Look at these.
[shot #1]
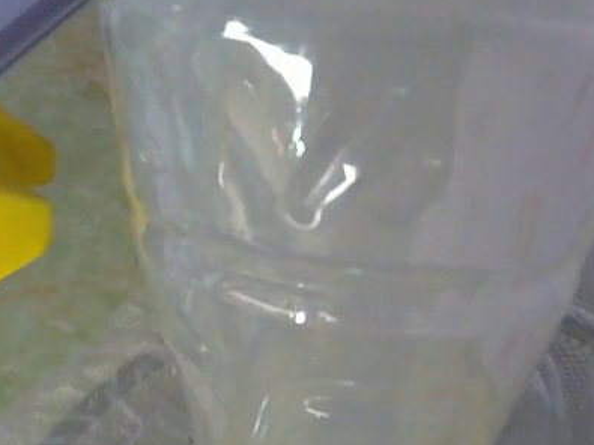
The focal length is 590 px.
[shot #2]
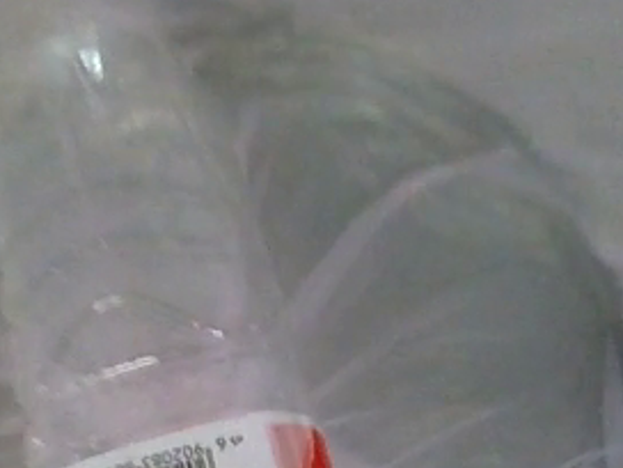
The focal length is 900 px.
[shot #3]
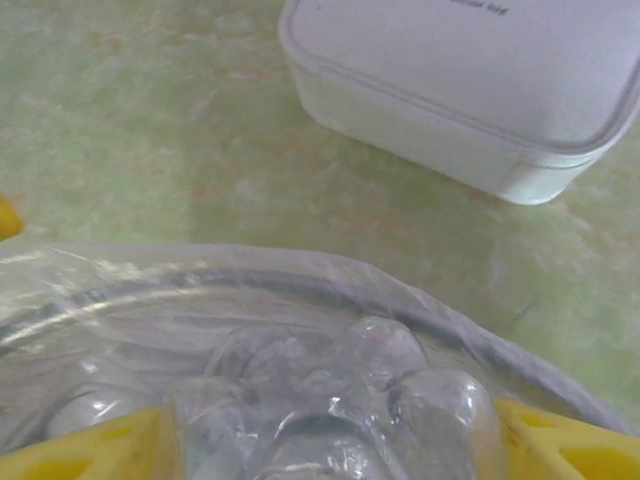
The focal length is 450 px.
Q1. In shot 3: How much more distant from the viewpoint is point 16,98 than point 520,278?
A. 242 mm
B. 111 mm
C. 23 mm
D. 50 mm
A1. B. 111 mm

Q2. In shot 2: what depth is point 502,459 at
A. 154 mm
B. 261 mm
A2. B. 261 mm

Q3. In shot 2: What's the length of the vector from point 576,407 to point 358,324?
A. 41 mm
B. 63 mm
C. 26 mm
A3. B. 63 mm

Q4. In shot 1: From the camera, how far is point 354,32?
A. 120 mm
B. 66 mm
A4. B. 66 mm

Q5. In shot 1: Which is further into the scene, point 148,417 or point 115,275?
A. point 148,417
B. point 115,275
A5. B. point 115,275

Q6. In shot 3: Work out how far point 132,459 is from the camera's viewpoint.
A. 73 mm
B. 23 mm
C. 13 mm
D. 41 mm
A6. A. 73 mm

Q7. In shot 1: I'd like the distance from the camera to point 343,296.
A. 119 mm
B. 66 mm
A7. B. 66 mm

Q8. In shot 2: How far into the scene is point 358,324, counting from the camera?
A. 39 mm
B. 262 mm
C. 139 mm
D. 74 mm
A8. B. 262 mm

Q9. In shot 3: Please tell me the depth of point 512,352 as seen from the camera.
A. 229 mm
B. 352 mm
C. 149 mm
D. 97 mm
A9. B. 352 mm

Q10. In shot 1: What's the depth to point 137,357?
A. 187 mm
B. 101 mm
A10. A. 187 mm

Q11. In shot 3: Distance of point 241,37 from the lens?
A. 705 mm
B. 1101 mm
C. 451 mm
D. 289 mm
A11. C. 451 mm

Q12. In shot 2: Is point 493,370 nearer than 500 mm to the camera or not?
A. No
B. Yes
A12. B. Yes

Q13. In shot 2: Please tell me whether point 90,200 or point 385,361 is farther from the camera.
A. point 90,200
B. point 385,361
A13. B. point 385,361

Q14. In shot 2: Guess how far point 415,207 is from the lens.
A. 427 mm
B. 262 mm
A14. B. 262 mm

